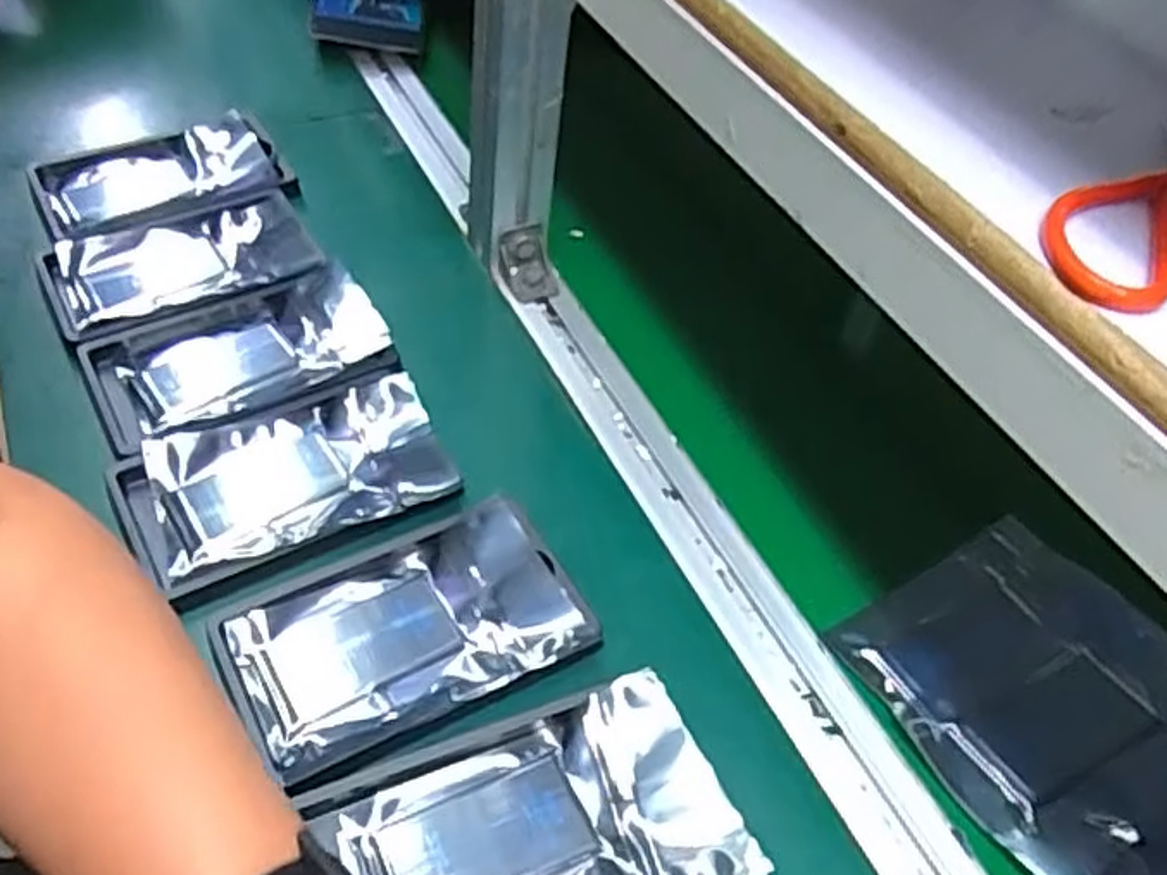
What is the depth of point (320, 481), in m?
0.503
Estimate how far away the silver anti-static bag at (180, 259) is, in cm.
62.4
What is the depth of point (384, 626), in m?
0.447
